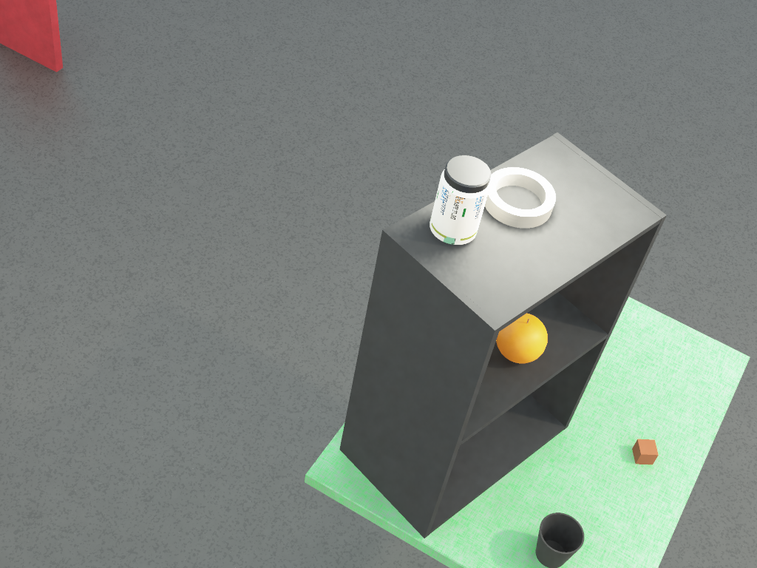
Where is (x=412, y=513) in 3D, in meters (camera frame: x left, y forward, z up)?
(-0.058, 1.890, -0.399)

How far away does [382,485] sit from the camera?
1928 mm

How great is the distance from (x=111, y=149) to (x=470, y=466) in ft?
7.254

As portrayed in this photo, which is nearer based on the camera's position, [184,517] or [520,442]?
[520,442]

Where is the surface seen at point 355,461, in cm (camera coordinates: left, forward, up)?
(4.1, 196.5, -32.0)

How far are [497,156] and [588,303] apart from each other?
2181 millimetres

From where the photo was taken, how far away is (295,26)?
4.354 m

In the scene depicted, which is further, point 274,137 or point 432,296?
point 274,137

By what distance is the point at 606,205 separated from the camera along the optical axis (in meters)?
1.663

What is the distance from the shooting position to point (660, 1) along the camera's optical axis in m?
4.838

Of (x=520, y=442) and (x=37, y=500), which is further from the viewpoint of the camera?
(x=37, y=500)

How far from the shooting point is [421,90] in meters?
4.192

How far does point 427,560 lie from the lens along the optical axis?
113.32 inches

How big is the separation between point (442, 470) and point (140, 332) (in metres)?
1.716

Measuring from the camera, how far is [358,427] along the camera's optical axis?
1897mm

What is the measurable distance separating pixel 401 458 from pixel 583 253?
49.2 cm

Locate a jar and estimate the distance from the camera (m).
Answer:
[460,200], 1.491 m

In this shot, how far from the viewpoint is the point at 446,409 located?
165.0 centimetres
